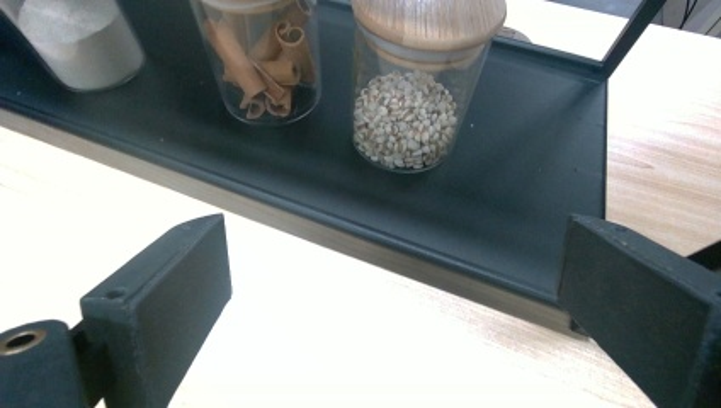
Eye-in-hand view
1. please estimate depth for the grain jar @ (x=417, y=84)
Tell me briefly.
The grain jar @ (x=417, y=84) lies at roughly 0.166 metres from the camera.
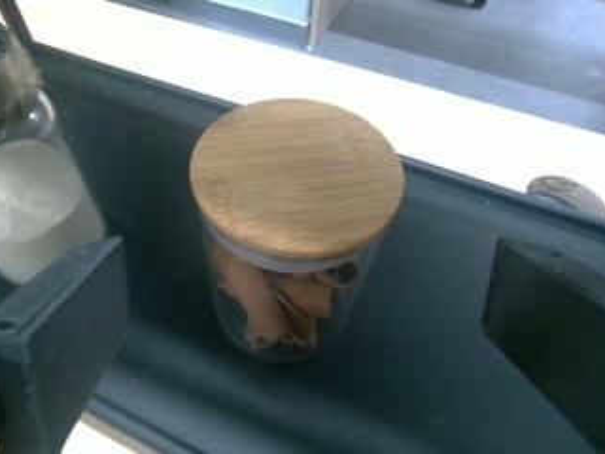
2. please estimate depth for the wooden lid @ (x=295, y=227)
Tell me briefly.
The wooden lid @ (x=295, y=227) lies at roughly 0.117 metres from the camera.
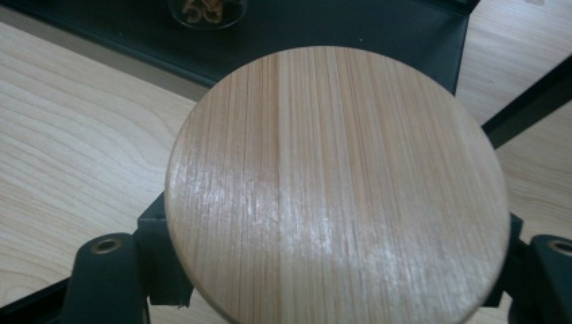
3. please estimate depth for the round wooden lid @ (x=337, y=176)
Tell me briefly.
The round wooden lid @ (x=337, y=176) lies at roughly 0.053 metres from the camera.
